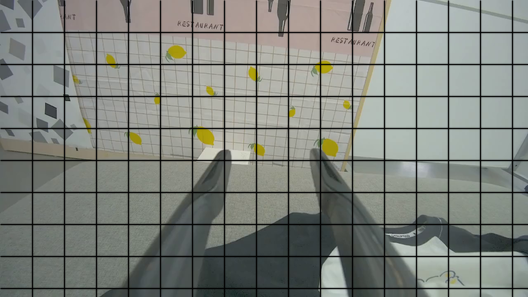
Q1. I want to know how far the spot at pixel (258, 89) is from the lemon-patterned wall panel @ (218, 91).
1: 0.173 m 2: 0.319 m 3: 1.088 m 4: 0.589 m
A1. 1

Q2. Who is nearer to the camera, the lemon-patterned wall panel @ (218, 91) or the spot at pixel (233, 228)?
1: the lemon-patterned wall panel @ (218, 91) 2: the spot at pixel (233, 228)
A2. 2

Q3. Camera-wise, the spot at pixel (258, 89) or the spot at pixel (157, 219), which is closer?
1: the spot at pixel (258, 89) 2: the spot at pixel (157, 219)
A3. 2

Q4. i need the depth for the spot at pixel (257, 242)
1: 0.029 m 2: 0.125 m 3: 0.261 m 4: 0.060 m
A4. 3

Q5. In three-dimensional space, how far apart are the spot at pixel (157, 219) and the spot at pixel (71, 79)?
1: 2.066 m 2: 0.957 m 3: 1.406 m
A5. 2

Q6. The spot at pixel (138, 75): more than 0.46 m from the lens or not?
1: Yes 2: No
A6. 1

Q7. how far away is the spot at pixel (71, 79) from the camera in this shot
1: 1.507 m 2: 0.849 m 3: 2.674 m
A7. 2

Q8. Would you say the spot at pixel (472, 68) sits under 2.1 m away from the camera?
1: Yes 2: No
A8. 1

